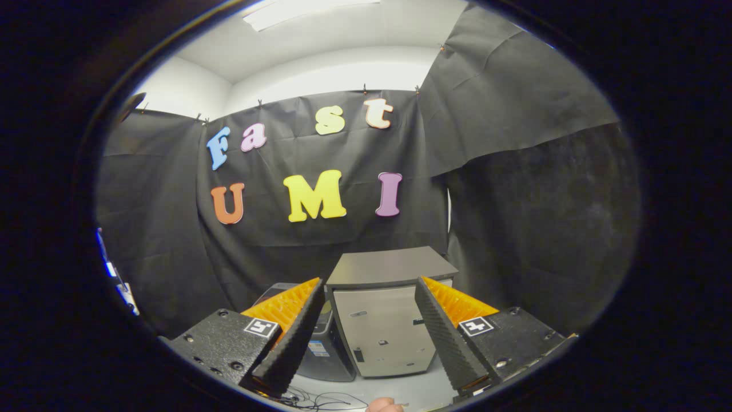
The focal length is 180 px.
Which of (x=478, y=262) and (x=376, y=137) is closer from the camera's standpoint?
(x=478, y=262)

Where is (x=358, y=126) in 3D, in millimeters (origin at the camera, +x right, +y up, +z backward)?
(-82, 621, -1110)

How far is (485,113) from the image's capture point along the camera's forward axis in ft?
1.635

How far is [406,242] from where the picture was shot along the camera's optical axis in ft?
3.723

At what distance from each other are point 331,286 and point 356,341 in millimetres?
293

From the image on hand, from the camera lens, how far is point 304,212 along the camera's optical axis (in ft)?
3.495

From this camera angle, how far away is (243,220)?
40.85 inches

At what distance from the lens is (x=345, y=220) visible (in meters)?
1.096

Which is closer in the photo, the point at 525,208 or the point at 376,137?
the point at 525,208

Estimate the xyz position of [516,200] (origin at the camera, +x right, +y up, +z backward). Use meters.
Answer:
(0.558, 0.032, -0.544)

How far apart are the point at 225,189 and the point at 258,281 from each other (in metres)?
0.801

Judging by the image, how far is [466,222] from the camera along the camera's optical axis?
2.953 ft

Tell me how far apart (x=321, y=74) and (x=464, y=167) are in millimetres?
1410

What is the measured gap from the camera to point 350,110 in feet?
3.641

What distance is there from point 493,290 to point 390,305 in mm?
581

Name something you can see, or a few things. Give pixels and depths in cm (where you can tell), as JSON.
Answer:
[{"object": "pale floor", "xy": [412, 389]}, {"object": "washing machine", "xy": [320, 343]}, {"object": "grey cabinet", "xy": [384, 320], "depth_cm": 49.0}]

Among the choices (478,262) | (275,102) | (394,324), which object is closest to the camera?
(394,324)

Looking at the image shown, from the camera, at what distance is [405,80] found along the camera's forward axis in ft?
3.741
